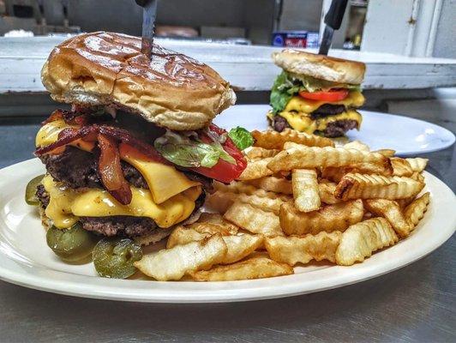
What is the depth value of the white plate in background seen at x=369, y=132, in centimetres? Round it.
77 cm
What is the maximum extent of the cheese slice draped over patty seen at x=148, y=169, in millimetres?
103 mm
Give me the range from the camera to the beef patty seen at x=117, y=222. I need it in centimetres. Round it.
41 cm
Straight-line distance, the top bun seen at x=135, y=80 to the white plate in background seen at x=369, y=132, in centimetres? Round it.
43 cm
